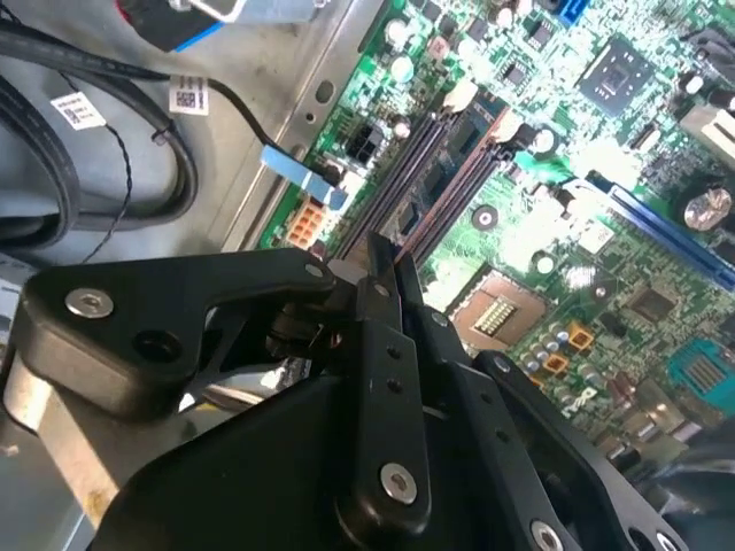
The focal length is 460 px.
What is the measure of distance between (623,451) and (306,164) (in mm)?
245

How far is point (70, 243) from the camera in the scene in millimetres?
210

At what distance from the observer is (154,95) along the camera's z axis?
17.9 cm

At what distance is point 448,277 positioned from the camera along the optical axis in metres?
0.216

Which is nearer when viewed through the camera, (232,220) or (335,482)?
(335,482)

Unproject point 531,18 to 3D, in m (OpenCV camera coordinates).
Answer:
(0.060, -0.093, 0.163)

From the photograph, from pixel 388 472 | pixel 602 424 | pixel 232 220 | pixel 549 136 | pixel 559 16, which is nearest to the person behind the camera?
pixel 388 472

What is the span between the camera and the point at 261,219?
20.6 centimetres

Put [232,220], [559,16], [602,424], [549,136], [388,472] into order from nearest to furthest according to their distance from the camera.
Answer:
[388,472] → [559,16] → [549,136] → [232,220] → [602,424]

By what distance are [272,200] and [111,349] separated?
0.476ft

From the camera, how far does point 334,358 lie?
10.2 cm

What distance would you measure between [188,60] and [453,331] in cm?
14.4

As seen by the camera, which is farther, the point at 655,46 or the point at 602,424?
the point at 602,424

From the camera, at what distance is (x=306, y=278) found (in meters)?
0.107

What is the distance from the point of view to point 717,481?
0.200 m

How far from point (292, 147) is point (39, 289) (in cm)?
13.9

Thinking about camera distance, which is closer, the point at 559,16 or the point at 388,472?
the point at 388,472

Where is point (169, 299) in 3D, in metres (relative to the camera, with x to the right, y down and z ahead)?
(-0.034, 0.004, 0.078)

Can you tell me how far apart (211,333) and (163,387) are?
0.025 meters

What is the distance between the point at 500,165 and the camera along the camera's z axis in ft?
0.614

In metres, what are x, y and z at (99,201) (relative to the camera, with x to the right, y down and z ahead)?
(-0.120, -0.033, 0.202)

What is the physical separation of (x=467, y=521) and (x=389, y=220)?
0.461 feet

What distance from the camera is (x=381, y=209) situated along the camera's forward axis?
7.51 inches
